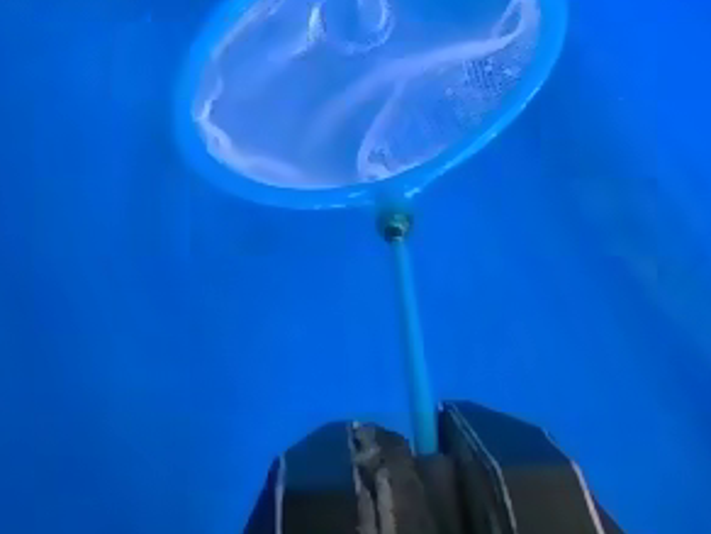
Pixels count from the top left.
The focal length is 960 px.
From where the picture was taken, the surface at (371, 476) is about 0.073 metres away.
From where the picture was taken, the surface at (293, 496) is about 0.070 metres away.
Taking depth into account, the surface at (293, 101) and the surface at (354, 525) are 0.132 metres apart.
